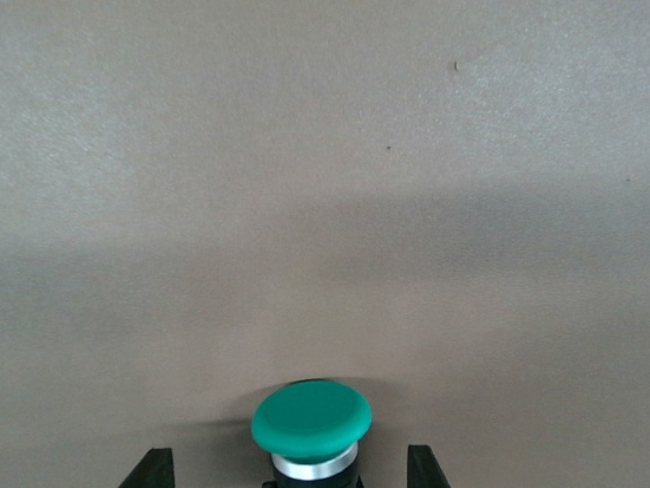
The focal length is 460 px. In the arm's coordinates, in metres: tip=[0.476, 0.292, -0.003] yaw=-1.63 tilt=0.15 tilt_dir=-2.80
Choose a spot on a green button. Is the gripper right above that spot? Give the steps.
Green button: pixel (308, 420)
Spot straight below the gripper: (292, 461)
Offset right in the image ≈ 0.007 m
Offset up in the image ≈ 0.024 m
Image right, in the arm's axes = (cos(yaw), sin(yaw)) = (cos(-1.63), sin(-1.63)) = (-0.059, -0.998)
Image up, in the arm's axes = (-sin(yaw), cos(yaw)) = (0.998, -0.059)
Move = offset right × image right + offset up × image up = 0.007 × (-0.059, -0.998) + 0.024 × (0.998, -0.059) = (0.024, -0.008) m
Target = tip + move = (0.476, 0.292) + (0.024, -0.008) = (0.500, 0.284) m
Distance to move = √(0.024² + (-0.008)²) = 0.025 m
Lined up (within 0.02 m)? 0.025 ≥ 0.02, so no
